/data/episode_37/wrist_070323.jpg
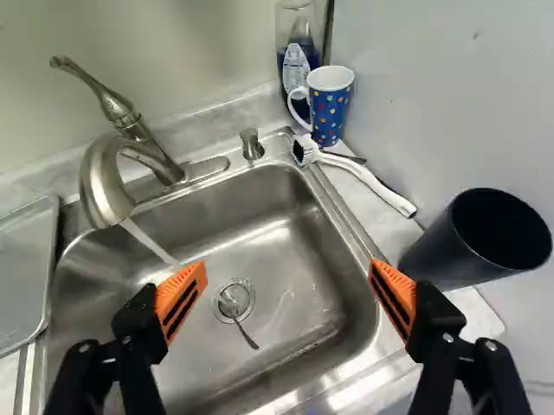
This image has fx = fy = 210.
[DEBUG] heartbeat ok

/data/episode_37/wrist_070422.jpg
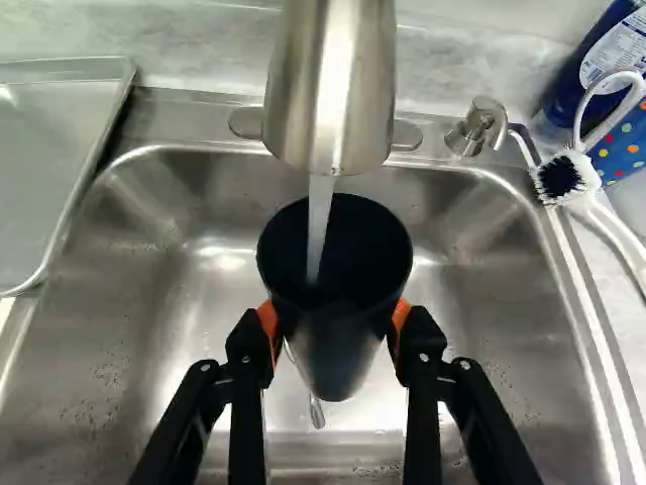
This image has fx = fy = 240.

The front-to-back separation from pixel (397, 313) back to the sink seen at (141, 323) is 181mm.
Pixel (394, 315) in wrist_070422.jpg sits 151mm from the camera.
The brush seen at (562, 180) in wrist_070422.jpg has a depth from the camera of 284mm.
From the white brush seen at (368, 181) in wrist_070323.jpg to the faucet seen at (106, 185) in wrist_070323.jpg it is 416mm.
